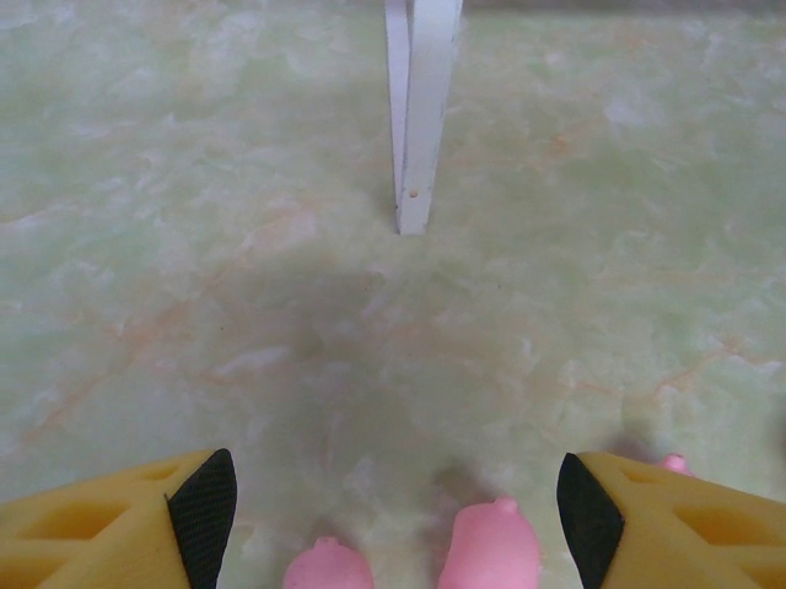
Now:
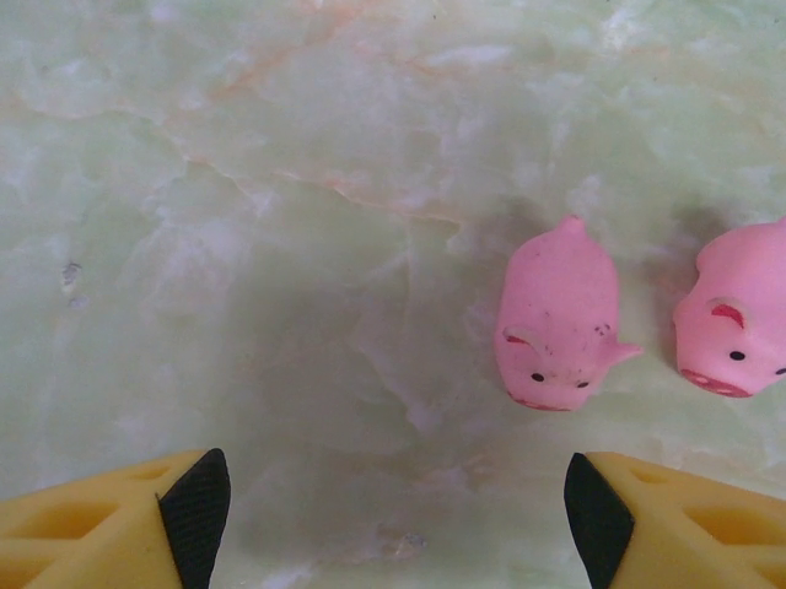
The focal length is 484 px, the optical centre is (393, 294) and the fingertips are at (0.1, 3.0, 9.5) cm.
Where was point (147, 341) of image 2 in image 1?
out of view
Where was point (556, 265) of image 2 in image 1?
out of view
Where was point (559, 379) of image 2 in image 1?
out of view
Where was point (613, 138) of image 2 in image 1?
[379, 417]
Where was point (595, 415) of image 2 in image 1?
out of view
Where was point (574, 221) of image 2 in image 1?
[330, 539]
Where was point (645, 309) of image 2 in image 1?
[420, 578]
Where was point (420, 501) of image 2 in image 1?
out of view
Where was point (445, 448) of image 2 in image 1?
out of view
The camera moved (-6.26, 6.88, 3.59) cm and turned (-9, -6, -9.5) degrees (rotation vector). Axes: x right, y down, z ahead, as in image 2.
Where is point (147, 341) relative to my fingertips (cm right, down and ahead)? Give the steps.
In image 1: out of view, so can't triangulate
Estimated depth ≈ 14.2 cm
Right of the camera = (x - centre x) × depth / focal length = (147 - 393) × 14.2 / 484 = -7.2 cm
Down from the camera = (y - centre y) × depth / focal length = (341 - 294) × 14.2 / 484 = 1.4 cm
From the fingertips = (right, down, depth) - fingertips = (-7.2, 1.4, 14.2) - (0.1, 3.0, 9.5) = (-7.3, -1.6, 4.7) cm
Between the fingers? no
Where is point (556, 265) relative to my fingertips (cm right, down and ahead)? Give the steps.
In image 1: out of view, so can't triangulate
Estimated depth ≈ 12.1 cm
Right of the camera = (x - centre x) × depth / focal length = (556 - 393) × 12.1 / 484 = 4.1 cm
Down from the camera = (y - centre y) × depth / focal length = (265 - 294) × 12.1 / 484 = -0.7 cm
From the fingertips = (right, down, depth) - fingertips = (4.1, -0.7, 12.1) - (0.1, 3.0, 9.5) = (4.0, -3.7, 2.6) cm
Between the fingers? no
